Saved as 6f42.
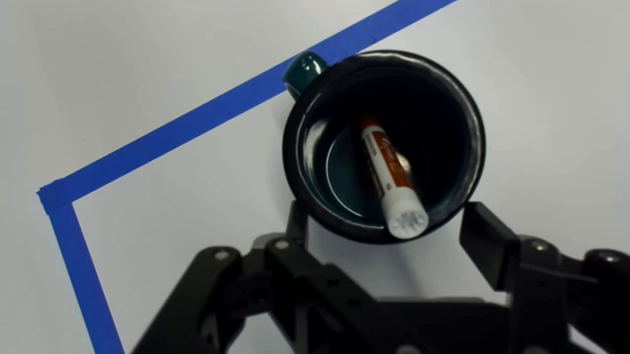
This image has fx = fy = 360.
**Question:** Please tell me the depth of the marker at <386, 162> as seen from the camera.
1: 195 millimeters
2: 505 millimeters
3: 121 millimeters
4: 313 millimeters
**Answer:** 1: 195 millimeters

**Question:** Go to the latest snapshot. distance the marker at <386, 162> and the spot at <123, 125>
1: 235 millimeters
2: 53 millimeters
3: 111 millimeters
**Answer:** 1: 235 millimeters

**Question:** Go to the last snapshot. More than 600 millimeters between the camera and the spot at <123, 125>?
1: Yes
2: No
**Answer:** 2: No

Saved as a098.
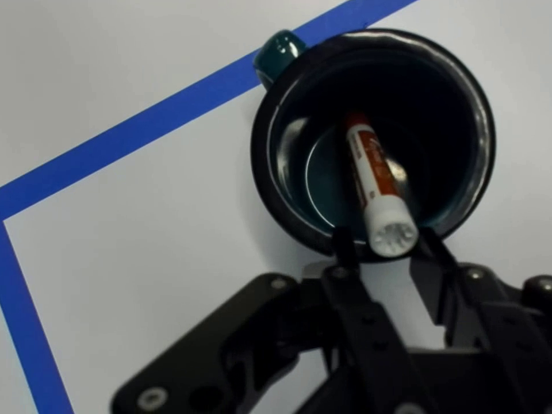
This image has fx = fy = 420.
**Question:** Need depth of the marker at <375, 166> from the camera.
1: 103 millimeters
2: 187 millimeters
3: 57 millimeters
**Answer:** 2: 187 millimeters

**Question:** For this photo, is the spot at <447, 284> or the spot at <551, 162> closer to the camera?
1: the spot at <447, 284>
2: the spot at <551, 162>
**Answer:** 1: the spot at <447, 284>

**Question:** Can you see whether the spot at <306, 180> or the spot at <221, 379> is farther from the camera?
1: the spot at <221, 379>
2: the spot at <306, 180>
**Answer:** 2: the spot at <306, 180>

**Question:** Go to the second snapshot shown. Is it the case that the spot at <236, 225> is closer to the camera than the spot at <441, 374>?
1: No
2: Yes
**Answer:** 1: No

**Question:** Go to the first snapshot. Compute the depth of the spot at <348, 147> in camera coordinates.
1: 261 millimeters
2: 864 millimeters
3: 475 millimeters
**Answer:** 1: 261 millimeters

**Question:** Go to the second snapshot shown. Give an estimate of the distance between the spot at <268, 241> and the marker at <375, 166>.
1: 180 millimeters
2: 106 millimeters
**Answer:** 2: 106 millimeters

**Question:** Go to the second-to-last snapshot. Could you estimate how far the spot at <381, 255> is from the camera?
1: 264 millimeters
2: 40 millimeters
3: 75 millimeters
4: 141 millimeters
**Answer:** 1: 264 millimeters

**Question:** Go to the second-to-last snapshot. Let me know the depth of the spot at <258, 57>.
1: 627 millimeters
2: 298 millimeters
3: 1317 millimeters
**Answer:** 2: 298 millimeters

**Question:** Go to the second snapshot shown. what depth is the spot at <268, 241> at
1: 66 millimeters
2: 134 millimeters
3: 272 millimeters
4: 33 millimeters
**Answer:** 3: 272 millimeters

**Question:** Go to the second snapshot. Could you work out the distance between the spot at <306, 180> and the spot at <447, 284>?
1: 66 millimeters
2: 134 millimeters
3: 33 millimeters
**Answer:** 2: 134 millimeters

